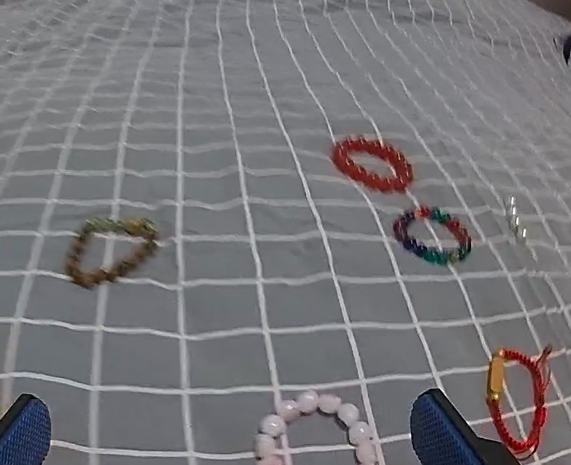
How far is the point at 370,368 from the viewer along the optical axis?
0.814 ft

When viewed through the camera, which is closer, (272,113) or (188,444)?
(188,444)

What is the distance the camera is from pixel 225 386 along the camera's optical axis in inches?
8.99

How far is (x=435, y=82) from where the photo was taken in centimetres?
61.8

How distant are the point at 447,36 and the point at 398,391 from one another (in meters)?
0.798

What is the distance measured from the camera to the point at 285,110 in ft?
1.502

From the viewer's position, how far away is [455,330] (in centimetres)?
28.0

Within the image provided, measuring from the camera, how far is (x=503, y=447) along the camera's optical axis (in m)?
0.081

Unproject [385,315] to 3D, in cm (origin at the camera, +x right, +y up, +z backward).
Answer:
(6.4, -5.1, -27.8)

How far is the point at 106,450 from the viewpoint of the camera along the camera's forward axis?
0.188 m

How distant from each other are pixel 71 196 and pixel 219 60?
324mm

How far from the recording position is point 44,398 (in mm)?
196

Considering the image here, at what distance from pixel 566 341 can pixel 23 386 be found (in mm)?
367

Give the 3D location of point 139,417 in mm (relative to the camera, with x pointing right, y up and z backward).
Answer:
(-73, -94, -205)

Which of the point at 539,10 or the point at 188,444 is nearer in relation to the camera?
the point at 188,444

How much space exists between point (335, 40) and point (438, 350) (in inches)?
22.20

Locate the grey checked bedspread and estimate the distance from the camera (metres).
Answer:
(204, 104), 0.443 metres

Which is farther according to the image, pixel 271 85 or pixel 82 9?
pixel 82 9
